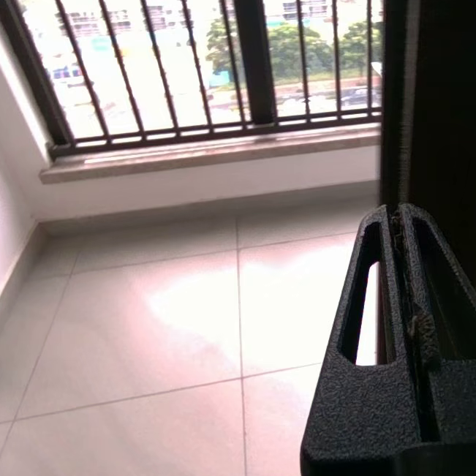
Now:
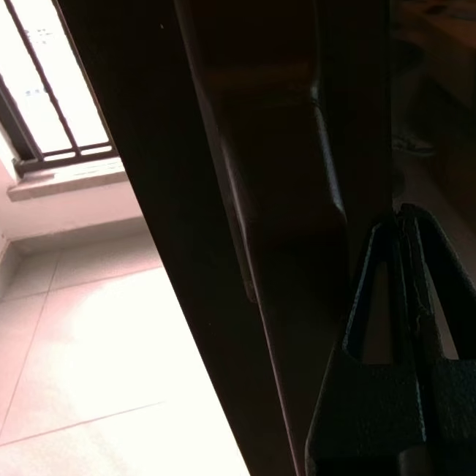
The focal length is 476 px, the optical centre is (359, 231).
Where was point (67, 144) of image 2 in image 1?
[99, 131]
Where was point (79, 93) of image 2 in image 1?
[114, 85]
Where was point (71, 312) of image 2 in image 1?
[92, 296]
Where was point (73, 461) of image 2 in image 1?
[84, 440]
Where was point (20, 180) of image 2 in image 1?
[52, 164]
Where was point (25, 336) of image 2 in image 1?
[47, 316]
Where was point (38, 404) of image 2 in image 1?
[55, 382]
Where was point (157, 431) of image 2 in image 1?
[166, 418]
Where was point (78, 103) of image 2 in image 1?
[113, 94]
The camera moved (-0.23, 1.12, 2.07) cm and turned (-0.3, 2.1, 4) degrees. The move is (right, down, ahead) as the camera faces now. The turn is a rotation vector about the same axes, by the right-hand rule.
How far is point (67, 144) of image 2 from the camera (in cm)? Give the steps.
Match in image 1: (99, 131)
Lens distortion: small
With the camera's turn undone = (99, 131) rotated by (0.3, -2.1, -4) degrees = (69, 146)
Shift in x = 69 - 67 = 2 px, too small to triangulate
Depth by eye ≈ 164.1 cm
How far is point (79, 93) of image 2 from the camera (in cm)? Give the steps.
Match in image 1: (114, 85)
Lens distortion: small
With the camera's turn undone = (114, 85) rotated by (0.3, -2.1, -4) degrees = (81, 98)
Shift in y = 98 - 93 = 5 px, too small to triangulate
Depth by eye ≈ 156.3 cm
